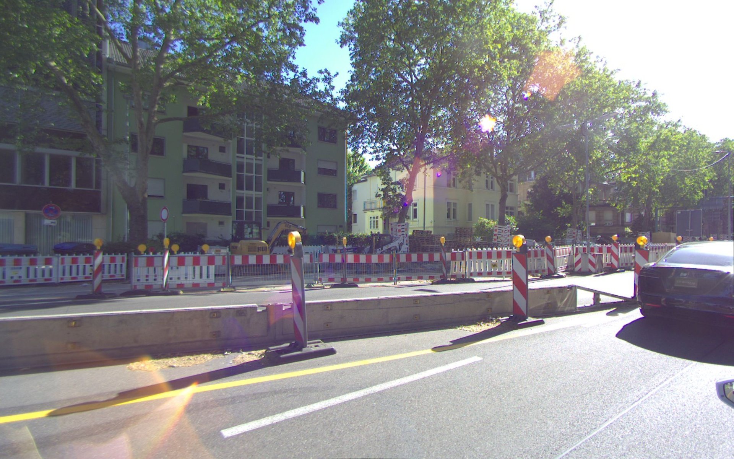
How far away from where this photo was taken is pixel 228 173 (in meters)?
28.6

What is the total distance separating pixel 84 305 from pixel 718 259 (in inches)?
450

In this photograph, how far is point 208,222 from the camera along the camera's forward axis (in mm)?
28546

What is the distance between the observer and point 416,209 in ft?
143

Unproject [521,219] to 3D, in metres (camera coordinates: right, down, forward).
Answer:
(17.91, -1.47, 44.40)

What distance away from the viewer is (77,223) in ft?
76.5

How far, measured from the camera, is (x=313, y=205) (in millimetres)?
32692

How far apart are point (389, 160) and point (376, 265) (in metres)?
11.6

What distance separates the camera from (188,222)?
91.1ft

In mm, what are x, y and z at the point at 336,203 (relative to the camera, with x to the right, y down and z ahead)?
(-2965, -2498, 34181)

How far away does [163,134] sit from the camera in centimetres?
2579

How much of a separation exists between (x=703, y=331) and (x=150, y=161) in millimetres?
28488

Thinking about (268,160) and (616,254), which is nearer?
(616,254)

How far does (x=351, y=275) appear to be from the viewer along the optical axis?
14.9 metres

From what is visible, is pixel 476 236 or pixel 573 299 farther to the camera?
pixel 476 236

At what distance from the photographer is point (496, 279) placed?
12.2 meters

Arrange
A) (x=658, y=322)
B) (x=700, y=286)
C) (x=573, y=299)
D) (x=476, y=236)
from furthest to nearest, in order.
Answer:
1. (x=476, y=236)
2. (x=573, y=299)
3. (x=658, y=322)
4. (x=700, y=286)

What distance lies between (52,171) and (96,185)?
6.80 metres

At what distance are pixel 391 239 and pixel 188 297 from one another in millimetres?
16404

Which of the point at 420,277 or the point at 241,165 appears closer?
the point at 420,277

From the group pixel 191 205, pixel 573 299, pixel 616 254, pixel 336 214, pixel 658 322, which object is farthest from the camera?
pixel 336 214

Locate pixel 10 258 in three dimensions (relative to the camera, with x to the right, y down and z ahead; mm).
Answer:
(-12213, 849, 12794)

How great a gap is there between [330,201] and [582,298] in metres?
29.3
